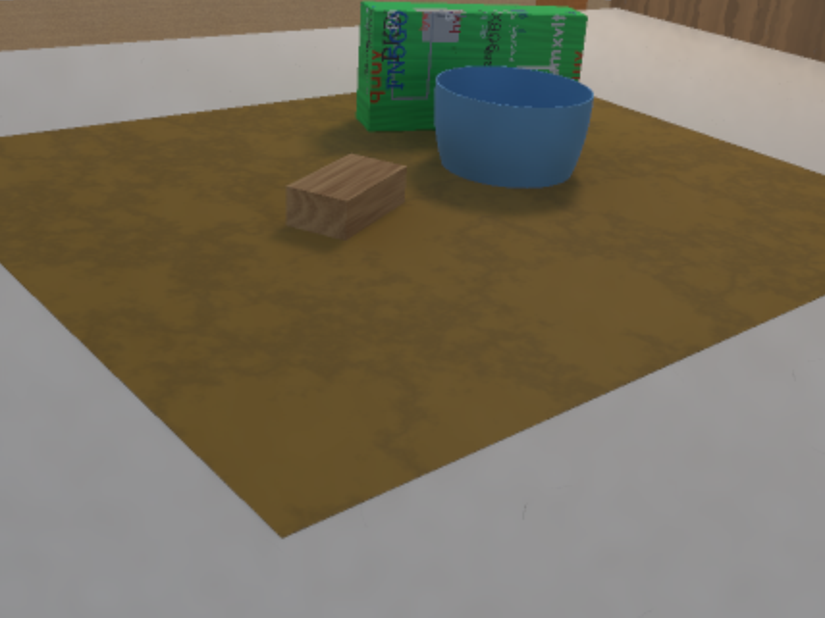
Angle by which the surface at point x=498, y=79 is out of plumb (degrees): 1
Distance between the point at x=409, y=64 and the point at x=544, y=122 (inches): 5.7
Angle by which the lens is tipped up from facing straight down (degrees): 63
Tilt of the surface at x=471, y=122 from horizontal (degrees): 87
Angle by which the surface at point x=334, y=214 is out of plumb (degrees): 0
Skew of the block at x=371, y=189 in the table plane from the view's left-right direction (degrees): 64
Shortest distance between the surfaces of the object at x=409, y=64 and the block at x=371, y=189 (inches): 4.9
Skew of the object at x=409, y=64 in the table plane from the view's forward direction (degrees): 70
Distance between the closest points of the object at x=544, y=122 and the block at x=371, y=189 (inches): 2.3
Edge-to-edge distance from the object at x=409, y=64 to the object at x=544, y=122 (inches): 1.1
